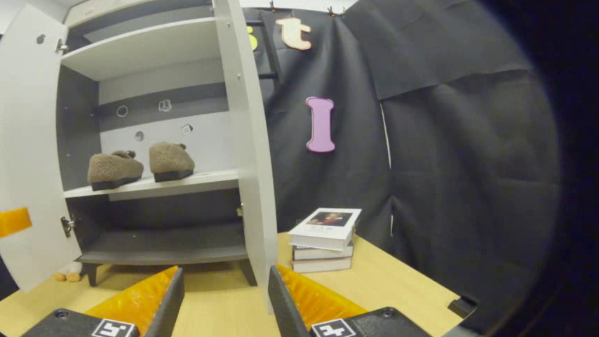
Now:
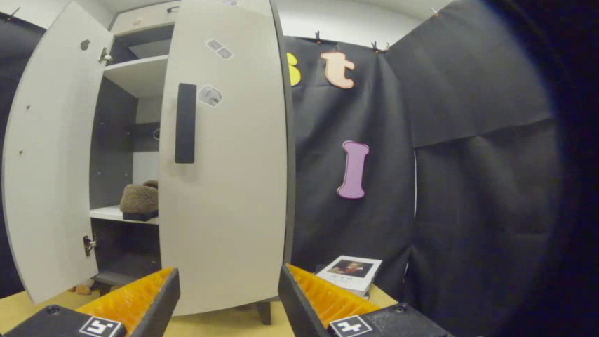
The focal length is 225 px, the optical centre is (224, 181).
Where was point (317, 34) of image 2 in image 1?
[271, 4]
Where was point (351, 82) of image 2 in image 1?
[308, 44]
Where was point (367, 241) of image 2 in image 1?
[345, 192]
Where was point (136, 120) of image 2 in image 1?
[99, 102]
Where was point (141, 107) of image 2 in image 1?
[102, 89]
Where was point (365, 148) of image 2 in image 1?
[329, 103]
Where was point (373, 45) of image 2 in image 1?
[329, 10]
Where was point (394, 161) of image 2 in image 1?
[361, 114]
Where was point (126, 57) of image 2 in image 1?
[81, 44]
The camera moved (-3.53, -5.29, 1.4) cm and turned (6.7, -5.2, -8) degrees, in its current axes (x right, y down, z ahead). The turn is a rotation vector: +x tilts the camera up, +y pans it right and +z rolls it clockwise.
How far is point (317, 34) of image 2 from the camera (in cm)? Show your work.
Same point in image 1: (271, 4)
Lens distortion: too large to triangulate
Depth by eye: about 101.7 cm
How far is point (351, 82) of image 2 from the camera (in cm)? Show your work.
Same point in image 1: (308, 44)
Lens distortion: too large to triangulate
Depth by eye: about 93.9 cm
